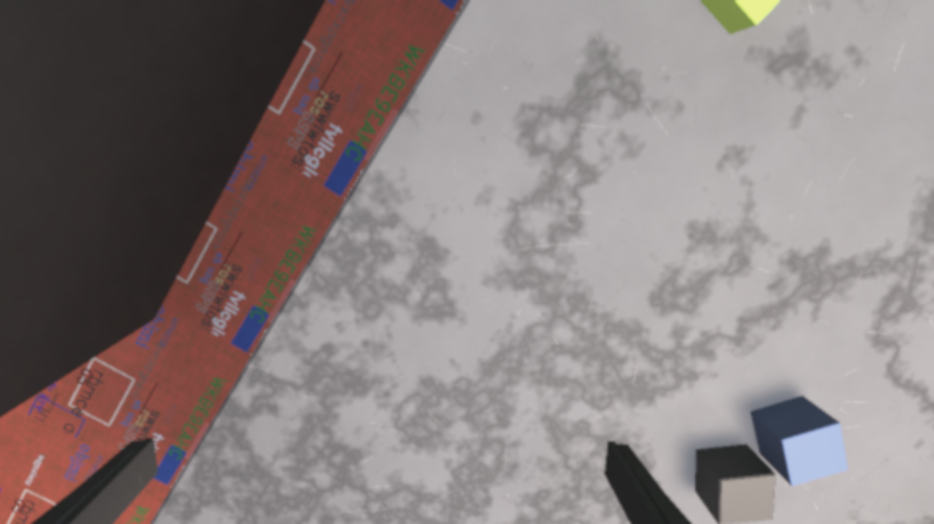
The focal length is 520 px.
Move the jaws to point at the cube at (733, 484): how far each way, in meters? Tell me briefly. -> Approximately 0.167 metres right and 0.107 metres down.
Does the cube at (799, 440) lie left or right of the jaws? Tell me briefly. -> Right, I think.
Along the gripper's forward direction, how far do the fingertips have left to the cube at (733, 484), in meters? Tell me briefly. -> The cube at (733, 484) is 0.141 metres ahead.
